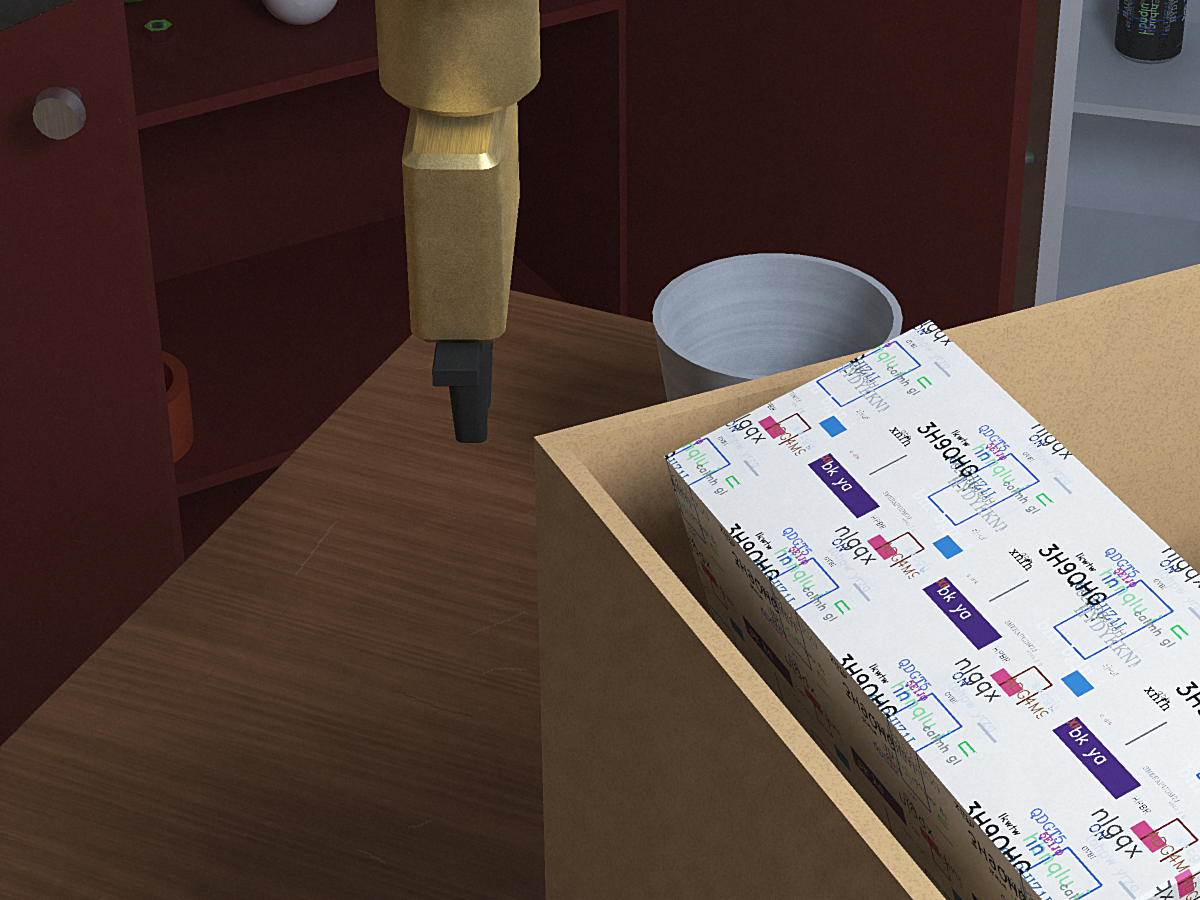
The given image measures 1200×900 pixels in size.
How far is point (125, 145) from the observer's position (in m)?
1.530

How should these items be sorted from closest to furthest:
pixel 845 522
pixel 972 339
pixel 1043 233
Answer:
pixel 845 522, pixel 972 339, pixel 1043 233

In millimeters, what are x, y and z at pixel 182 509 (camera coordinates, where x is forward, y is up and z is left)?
(2294, -47, 333)

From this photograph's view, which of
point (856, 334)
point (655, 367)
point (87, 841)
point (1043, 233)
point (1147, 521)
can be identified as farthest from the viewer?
point (1043, 233)

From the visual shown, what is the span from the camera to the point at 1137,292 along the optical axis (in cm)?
73.5

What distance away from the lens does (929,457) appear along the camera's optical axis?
632 millimetres

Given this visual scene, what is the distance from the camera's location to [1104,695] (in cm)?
56.9

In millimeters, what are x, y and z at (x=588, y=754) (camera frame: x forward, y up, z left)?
(701, -74, 3)

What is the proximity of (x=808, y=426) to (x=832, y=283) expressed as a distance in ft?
1.248

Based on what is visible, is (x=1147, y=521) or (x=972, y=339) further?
(x=1147, y=521)

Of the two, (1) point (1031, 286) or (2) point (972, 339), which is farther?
(1) point (1031, 286)

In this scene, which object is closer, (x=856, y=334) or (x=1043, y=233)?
(x=856, y=334)

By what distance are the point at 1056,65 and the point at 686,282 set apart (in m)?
0.817

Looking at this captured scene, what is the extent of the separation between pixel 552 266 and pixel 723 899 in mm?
1533

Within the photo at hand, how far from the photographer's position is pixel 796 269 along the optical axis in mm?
1028

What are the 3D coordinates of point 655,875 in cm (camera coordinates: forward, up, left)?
(67.7, -10.0, -1.3)

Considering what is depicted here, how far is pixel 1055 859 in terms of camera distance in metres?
0.541

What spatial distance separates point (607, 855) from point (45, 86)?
91.2 centimetres

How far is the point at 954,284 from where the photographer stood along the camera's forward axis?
1.789m

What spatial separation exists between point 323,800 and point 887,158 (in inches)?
38.16

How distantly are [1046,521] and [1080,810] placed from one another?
8.1 cm

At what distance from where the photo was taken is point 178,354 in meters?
2.090

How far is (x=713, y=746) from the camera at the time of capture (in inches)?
24.51
